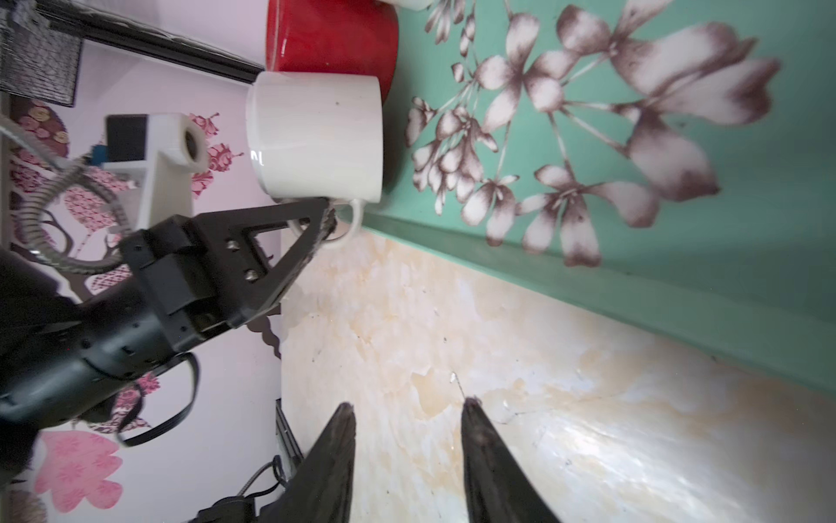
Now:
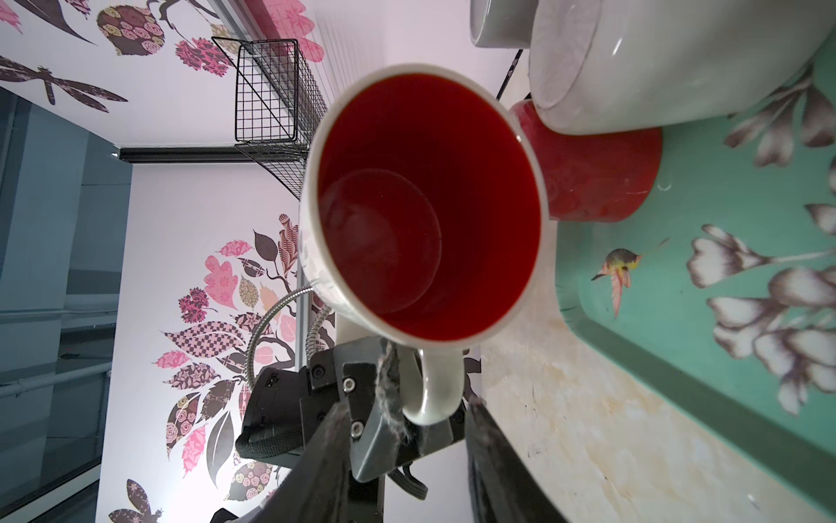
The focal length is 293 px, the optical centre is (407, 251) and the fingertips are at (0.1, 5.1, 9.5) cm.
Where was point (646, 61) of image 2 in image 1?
out of view
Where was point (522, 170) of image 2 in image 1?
out of view
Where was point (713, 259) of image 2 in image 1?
[415, 122]
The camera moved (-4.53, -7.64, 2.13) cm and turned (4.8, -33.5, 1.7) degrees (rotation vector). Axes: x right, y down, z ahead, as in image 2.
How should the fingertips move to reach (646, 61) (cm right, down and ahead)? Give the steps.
Match in image 1: out of view, so can't triangulate
Estimated depth ≈ 10.3 cm
Right of the camera ≈ 8.5 cm
Down from the camera ≈ -6.3 cm
From the fingertips = (right, down, depth) - fingertips = (8.5, -6.3, 10.3) - (0.1, 5.1, 9.5) = (8.4, -11.4, 0.8) cm
If I closed now, would that point be between the fingertips? no
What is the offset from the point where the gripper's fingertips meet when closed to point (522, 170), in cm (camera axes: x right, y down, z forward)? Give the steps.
Match in image 1: out of view, so can't triangulate
Estimated depth ≈ 10.1 cm
Right of the camera ≈ 4.0 cm
Down from the camera ≈ -2.6 cm
From the fingertips = (right, down, depth) - fingertips = (4.0, -2.6, 10.1) - (0.1, 5.1, 9.5) = (3.9, -7.7, 0.6) cm
If I closed now, would that point be between the fingertips? no
